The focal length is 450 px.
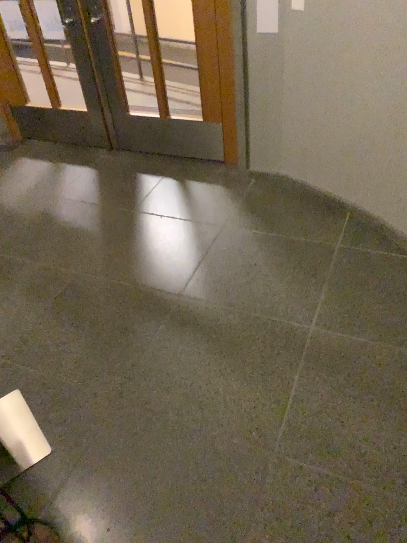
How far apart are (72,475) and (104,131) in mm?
2864

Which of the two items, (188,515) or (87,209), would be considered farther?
(87,209)

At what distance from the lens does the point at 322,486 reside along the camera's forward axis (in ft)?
5.33

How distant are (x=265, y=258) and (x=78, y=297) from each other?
1087mm

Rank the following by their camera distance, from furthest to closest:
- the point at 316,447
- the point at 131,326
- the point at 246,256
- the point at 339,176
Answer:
the point at 339,176 > the point at 246,256 > the point at 131,326 > the point at 316,447

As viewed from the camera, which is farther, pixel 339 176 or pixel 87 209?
pixel 87 209

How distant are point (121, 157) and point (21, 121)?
111 cm

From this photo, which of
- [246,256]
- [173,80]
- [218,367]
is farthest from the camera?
[173,80]

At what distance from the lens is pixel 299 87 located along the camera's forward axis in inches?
108

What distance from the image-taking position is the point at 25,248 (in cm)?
292

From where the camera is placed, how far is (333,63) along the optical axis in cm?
248

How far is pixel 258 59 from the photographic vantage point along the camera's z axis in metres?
2.83

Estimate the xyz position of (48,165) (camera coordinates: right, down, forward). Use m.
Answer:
(-1.30, -0.85, 3.80)

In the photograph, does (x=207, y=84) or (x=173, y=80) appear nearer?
(x=207, y=84)

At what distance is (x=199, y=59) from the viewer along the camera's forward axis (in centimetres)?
309

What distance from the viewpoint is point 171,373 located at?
6.79 ft

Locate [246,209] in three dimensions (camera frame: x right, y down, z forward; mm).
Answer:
(291, -374, 3018)

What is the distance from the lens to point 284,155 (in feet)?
10.2

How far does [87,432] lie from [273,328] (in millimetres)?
978

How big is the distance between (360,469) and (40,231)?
2.41 metres

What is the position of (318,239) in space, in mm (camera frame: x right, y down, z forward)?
(695, -157, 2705)

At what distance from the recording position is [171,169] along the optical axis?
3537 mm

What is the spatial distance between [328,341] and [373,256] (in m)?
0.69
